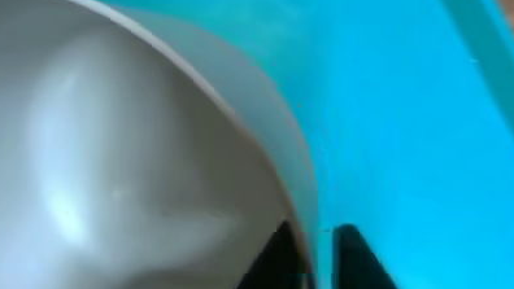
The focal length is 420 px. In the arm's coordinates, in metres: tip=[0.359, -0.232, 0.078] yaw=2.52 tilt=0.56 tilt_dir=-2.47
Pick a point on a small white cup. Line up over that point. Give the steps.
Small white cup: pixel (70, 170)
Spot straight below the gripper: (283, 189)
Error right in the picture ~ -0.068 m
Error up in the picture ~ 0.012 m
Picture right, in the arm's axes = (cos(yaw), sin(yaw)) = (cos(2.52), sin(2.52)) = (-0.813, 0.582)
Picture up, in the arm's axes = (-sin(yaw), cos(yaw)) = (-0.582, -0.813)
Move = error right * picture right + error up * picture up = -0.068 * (-0.813, 0.582) + 0.012 * (-0.582, -0.813) = (0.048, -0.049) m
Goal = tip + move = (0.359, -0.232) + (0.048, -0.049) = (0.407, -0.281) m
Distance to move = sqrt(0.048**2 + (-0.049)**2) = 0.069 m
Lined up before moving (within 0.02 m)? 0.069 >= 0.02, so no
